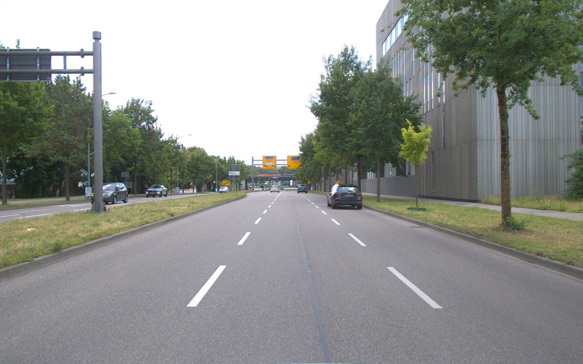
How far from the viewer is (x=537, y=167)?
112 ft

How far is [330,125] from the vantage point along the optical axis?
4127 cm

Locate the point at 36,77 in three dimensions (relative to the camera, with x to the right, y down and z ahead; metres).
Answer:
(-10.44, -4.11, 20.54)

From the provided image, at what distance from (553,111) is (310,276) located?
32.3m

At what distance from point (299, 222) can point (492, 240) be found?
8198mm

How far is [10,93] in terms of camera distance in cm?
3588

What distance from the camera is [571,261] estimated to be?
28.9ft

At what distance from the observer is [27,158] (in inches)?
2001

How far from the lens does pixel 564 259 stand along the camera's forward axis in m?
9.01

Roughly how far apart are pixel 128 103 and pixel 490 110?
46.1 metres

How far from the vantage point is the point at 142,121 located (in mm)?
62479

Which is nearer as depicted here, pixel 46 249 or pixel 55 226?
pixel 46 249

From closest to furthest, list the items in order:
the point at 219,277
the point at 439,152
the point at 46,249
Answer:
the point at 219,277, the point at 46,249, the point at 439,152

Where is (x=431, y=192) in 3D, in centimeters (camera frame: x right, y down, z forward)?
(1278, 87, 4515)

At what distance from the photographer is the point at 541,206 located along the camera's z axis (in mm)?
25398

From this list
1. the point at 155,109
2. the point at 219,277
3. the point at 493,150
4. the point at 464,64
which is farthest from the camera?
the point at 155,109

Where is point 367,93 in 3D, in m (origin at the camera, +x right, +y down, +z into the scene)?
(5.35, -5.99, 35.11)

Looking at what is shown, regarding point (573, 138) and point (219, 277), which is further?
point (573, 138)

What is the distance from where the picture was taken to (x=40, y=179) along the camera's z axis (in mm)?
59487

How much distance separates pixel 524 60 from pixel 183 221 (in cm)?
1230

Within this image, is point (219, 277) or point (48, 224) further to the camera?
point (48, 224)

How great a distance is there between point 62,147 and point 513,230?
42.6 m

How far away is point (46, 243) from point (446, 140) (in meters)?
35.8
